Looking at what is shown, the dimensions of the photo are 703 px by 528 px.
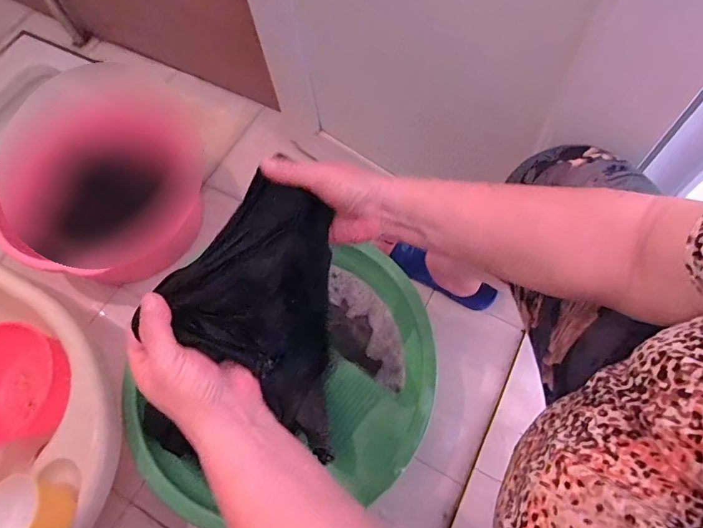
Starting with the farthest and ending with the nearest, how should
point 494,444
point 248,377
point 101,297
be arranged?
point 101,297, point 494,444, point 248,377

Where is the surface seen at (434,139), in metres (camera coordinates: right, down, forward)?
(0.153, -0.227, 0.801)

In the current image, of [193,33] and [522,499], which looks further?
[193,33]

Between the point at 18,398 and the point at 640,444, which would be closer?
the point at 640,444

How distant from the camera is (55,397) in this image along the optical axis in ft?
2.80

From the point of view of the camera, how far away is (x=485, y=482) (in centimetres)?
73.8

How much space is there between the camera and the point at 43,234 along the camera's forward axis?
93.9 centimetres

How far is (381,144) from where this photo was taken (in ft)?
2.85

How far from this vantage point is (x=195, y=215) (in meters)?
1.00

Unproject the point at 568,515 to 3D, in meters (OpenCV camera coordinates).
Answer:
(0.130, 0.151, 0.264)

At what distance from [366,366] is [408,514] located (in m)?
0.25

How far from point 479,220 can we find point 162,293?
0.27 m

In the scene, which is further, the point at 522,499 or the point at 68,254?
the point at 68,254

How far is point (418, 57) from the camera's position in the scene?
2.201 feet

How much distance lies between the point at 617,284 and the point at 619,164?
0.14 m

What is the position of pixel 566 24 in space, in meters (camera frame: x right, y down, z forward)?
(0.250, -0.278, 0.505)

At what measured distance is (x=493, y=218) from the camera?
0.39 metres

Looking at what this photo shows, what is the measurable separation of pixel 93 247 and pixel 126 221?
92 mm

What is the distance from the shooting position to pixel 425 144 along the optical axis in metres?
0.82

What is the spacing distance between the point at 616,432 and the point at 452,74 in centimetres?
54.9

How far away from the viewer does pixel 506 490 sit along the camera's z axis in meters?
0.41

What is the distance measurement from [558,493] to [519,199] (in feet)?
0.75

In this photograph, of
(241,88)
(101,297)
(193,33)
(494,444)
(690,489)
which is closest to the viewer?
(690,489)
